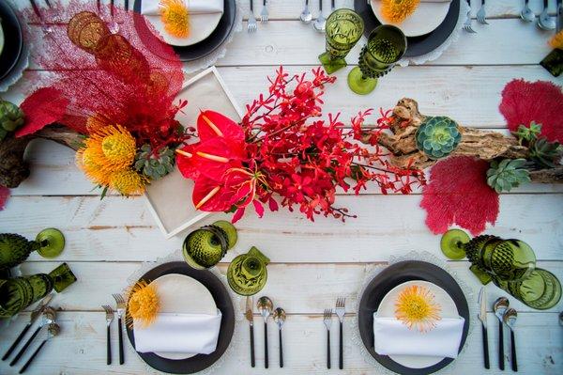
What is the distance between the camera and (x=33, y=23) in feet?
4.12

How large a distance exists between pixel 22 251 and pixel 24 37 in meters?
0.66

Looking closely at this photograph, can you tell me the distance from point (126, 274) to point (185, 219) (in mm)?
306

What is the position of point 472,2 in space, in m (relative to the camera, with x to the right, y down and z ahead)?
(0.60, -0.58, 1.25)

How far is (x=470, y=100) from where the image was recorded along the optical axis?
1.25 meters

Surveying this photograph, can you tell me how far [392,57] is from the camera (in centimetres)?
111

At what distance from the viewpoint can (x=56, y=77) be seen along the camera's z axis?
102 cm

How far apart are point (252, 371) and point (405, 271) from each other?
1.85 feet

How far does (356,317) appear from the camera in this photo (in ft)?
4.06

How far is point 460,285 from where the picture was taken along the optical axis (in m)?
1.22

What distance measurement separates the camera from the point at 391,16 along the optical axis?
1136 mm

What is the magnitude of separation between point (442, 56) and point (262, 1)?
1.95ft

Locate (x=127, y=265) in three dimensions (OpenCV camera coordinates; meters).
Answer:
(-0.49, 0.25, 1.27)

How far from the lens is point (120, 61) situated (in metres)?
0.98

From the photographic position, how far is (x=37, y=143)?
1.27m

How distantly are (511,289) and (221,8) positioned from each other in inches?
44.4

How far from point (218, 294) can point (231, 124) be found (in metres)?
0.58

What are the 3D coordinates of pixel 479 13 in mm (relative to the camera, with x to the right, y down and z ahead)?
(613, -536, 1235)
